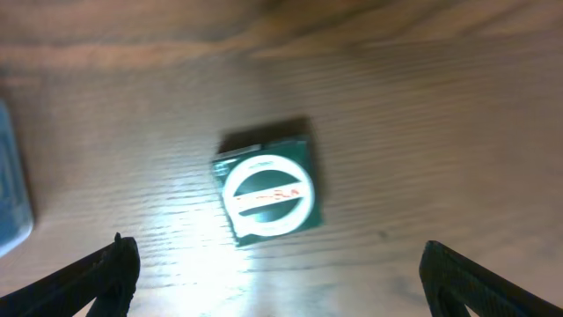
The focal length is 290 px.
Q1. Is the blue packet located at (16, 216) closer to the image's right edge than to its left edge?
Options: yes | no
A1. no

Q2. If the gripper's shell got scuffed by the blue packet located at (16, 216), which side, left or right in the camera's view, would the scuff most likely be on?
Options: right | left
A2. left

